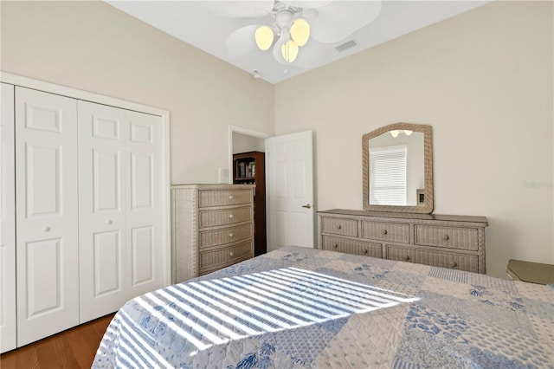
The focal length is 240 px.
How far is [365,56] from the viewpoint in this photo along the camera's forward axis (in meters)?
3.08

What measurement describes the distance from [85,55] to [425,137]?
133 inches

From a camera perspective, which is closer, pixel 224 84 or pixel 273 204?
pixel 224 84

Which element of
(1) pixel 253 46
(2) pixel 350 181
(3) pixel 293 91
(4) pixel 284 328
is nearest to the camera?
(4) pixel 284 328

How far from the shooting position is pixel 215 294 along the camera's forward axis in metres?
1.15

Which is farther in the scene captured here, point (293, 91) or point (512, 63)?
point (293, 91)

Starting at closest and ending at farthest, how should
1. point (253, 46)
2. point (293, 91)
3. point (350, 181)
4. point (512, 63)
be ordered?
point (253, 46) → point (512, 63) → point (350, 181) → point (293, 91)

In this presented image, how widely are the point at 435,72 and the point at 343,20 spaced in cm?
171

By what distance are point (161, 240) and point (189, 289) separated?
1.62 m

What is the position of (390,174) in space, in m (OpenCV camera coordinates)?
(1.34, -0.12, 2.87)

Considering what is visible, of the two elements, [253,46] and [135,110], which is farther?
[135,110]

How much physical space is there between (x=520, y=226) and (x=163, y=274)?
11.5 ft

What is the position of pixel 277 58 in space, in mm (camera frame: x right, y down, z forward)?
(3, -980, 1895)

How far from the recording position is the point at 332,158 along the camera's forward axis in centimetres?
336

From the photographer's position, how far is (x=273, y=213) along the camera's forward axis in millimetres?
3861

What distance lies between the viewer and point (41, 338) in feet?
6.20

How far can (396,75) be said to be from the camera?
2857 millimetres

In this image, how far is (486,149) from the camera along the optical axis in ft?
7.72

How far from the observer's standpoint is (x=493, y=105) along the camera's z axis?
232 cm

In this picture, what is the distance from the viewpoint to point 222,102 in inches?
128

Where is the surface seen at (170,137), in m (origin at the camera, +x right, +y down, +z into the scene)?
(-1.17, -0.52, 2.69)

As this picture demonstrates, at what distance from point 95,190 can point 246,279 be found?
1745 millimetres

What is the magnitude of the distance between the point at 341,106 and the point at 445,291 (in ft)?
8.64
